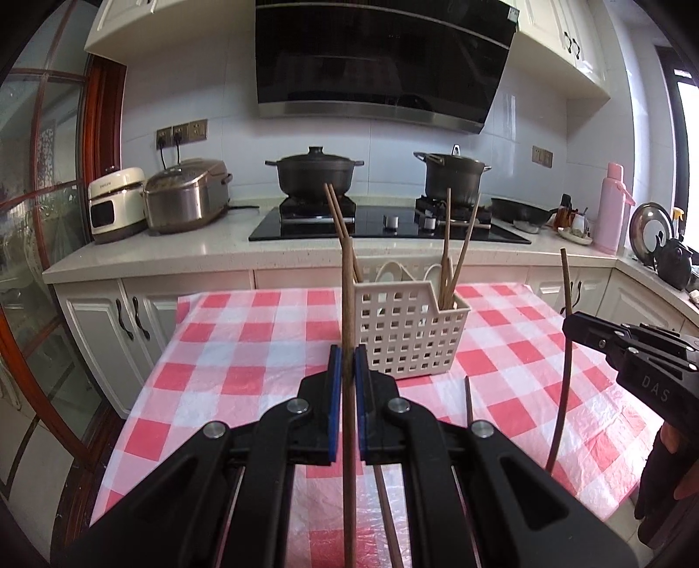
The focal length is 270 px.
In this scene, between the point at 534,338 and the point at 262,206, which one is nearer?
the point at 534,338

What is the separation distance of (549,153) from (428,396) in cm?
155.7

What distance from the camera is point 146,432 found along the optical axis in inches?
8.87

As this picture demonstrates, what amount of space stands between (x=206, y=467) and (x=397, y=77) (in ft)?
3.513

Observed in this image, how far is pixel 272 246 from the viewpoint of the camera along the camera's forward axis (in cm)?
54.9

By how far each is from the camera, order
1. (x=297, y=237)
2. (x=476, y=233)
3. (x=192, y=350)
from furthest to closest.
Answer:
(x=476, y=233), (x=297, y=237), (x=192, y=350)

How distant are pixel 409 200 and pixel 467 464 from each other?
1.137 m

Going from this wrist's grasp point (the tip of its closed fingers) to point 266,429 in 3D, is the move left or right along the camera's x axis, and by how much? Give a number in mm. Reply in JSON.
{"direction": "left", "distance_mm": 24}

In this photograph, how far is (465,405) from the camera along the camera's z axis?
0.298 metres

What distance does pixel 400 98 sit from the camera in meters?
0.813

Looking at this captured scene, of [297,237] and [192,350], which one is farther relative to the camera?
[297,237]

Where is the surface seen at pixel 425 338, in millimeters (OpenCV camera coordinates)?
(93, 61, 314)

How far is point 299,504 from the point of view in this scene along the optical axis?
0.187 meters

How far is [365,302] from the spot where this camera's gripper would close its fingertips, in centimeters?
15.0

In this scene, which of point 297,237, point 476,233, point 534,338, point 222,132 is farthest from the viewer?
point 222,132

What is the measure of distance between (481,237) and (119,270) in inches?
38.27

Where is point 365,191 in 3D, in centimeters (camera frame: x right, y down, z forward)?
(7.2, -40.5, 108.8)

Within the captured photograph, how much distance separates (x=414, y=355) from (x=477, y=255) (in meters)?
0.381

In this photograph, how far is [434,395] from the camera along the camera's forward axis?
31.9cm

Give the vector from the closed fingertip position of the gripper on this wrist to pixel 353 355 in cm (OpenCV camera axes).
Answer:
(0.2, -0.3, -0.6)

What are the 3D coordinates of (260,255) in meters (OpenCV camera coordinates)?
(-0.180, -0.066, 0.528)

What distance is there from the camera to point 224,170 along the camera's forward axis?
0.810 metres

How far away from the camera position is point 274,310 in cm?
50.4

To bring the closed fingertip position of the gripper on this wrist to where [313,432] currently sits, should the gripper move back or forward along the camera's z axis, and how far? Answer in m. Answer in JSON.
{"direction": "back", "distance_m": 0.057}

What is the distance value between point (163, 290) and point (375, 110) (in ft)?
3.020

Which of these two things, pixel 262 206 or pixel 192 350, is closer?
pixel 192 350

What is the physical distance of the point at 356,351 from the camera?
4.69 inches
